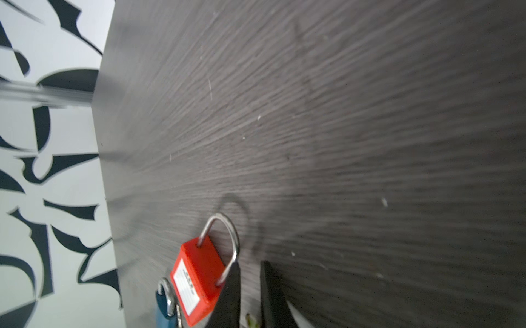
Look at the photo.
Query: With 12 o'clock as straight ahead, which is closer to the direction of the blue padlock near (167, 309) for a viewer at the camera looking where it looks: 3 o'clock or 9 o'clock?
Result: 9 o'clock
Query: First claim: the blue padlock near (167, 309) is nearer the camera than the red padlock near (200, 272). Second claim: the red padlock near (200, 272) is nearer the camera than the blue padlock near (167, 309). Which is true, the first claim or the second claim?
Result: the second claim
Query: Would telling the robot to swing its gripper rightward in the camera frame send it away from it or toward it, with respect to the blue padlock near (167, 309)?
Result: away from it
